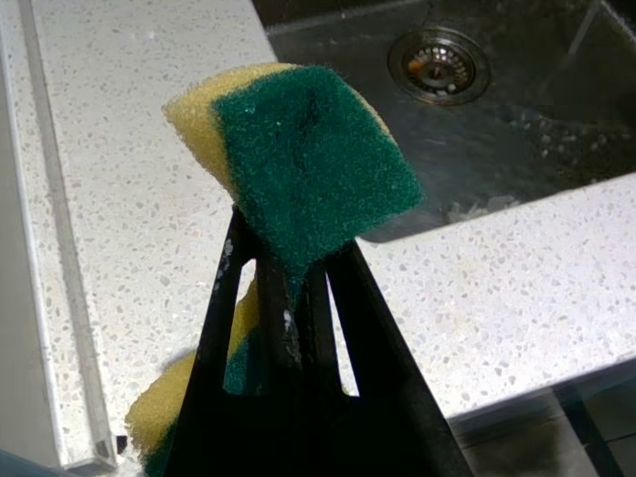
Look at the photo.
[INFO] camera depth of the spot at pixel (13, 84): 0.295 meters
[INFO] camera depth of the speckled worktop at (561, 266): 0.344 meters
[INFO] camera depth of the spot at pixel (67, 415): 0.246 meters
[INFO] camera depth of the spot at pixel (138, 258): 0.313 meters
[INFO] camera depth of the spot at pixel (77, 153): 0.335 meters
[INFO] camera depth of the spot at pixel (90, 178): 0.329 meters
